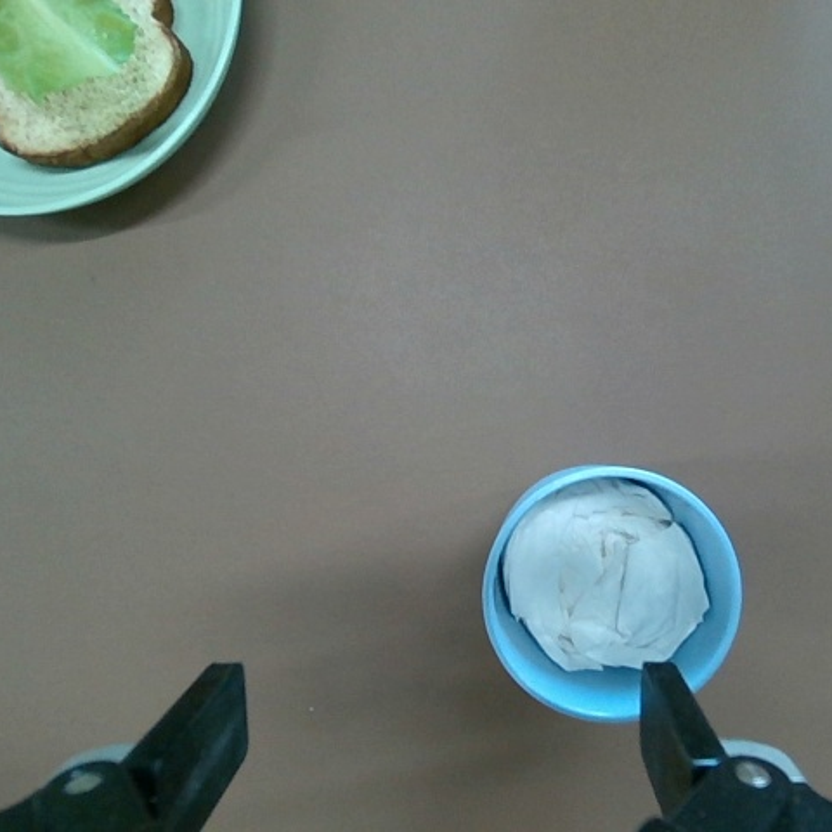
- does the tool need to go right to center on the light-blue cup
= yes
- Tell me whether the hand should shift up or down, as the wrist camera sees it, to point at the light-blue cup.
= down
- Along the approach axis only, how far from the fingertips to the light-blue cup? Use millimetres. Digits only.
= 49
